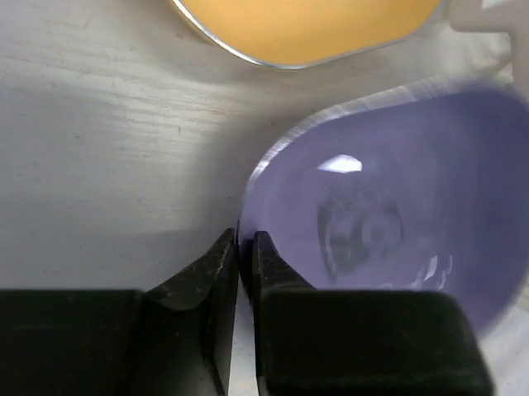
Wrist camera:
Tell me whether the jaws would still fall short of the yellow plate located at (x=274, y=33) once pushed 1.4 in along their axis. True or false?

True

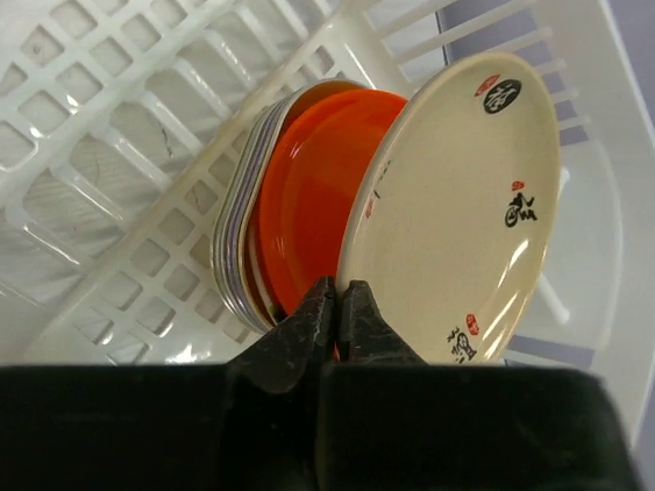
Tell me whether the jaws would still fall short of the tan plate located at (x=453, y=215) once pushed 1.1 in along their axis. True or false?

True

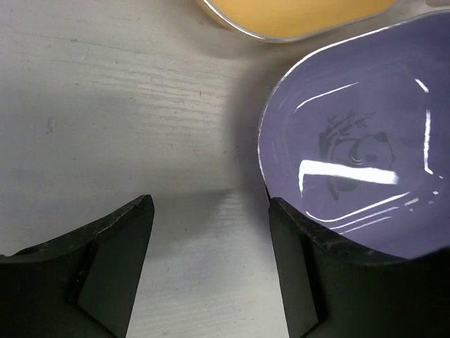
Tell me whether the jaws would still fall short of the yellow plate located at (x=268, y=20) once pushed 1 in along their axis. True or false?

True

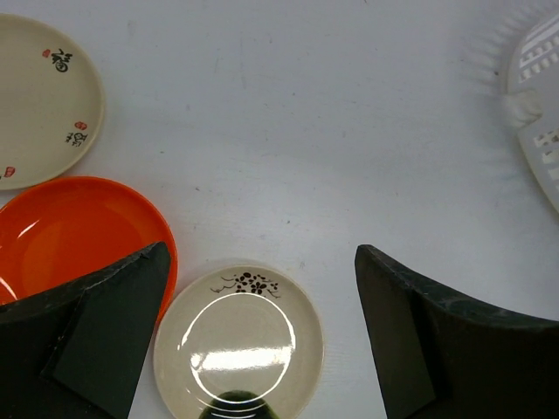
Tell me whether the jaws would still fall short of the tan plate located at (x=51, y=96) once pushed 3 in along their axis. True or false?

True

